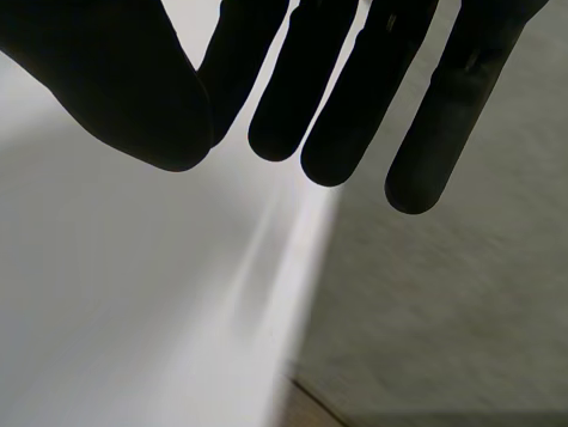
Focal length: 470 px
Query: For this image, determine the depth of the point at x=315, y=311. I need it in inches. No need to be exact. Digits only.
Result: 40
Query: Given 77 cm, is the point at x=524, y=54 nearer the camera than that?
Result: yes
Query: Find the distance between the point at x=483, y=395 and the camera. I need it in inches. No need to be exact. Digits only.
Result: 40
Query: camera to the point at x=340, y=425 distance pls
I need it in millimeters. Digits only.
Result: 1266
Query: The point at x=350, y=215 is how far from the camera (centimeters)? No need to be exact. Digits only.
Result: 82
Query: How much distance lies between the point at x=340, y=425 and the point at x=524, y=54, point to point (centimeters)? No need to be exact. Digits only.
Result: 103
